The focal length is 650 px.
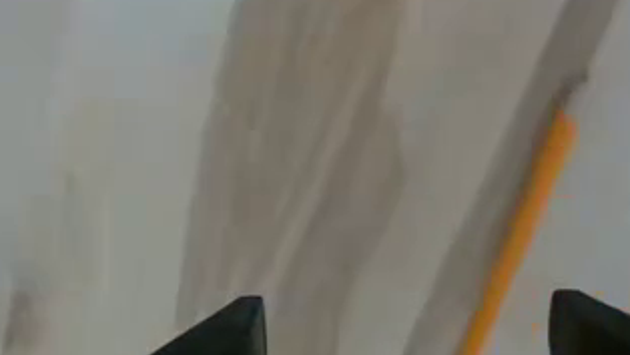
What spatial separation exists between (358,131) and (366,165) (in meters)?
0.01

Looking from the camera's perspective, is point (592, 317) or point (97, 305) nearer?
point (592, 317)

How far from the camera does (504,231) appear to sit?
8.52 inches

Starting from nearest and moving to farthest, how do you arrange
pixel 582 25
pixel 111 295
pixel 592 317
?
1. pixel 592 317
2. pixel 582 25
3. pixel 111 295

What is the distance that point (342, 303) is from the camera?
0.739 feet

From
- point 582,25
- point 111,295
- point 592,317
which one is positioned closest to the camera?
point 592,317

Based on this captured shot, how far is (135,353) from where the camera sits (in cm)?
23.2

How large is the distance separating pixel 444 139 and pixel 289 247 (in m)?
0.06

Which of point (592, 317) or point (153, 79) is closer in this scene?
point (592, 317)

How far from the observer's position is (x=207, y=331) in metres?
0.09

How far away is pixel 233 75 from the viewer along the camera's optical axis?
199mm

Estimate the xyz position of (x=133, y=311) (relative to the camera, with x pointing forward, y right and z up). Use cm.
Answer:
(22.6, -6.3, -4.7)

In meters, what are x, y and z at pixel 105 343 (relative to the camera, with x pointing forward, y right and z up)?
(0.230, -0.074, -0.059)

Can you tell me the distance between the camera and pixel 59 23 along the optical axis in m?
0.19

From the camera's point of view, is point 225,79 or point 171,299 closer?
point 225,79

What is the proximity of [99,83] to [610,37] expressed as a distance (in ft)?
0.51

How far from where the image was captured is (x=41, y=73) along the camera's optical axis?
0.652 ft

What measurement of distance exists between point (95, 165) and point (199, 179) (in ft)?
0.11

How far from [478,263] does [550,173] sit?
0.128ft

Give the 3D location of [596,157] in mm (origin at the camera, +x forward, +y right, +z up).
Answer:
(208, 92, 6)

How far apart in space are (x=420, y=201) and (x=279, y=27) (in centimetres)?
7.1

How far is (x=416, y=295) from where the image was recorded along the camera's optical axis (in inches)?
8.84

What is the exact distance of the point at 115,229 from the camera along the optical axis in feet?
0.71
